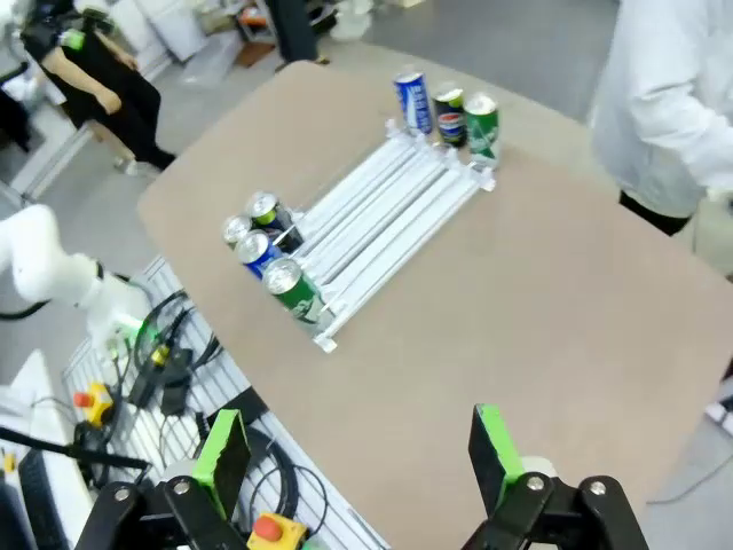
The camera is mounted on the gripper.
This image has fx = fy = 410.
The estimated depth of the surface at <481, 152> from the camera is 0.638 m.
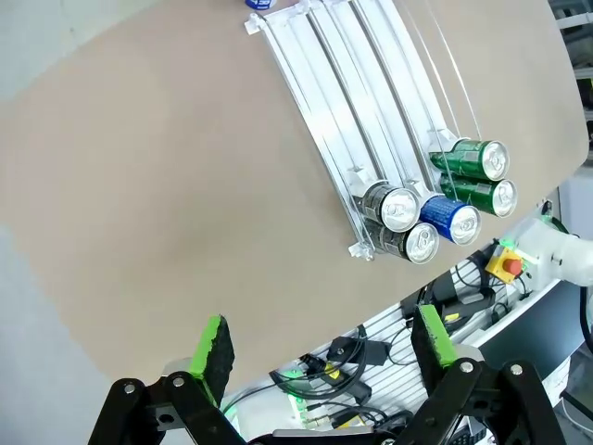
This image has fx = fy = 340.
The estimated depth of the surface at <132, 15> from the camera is 0.365 m.
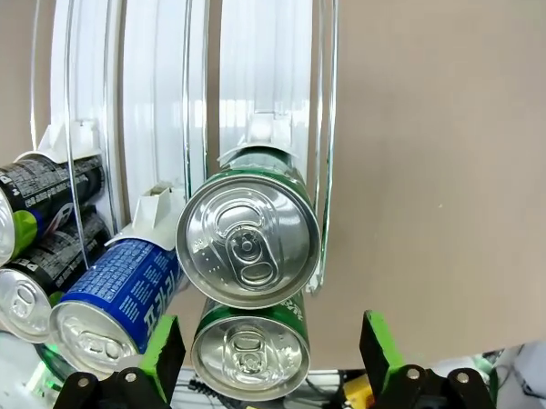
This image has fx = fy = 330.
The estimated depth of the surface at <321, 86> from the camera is 0.229 m.
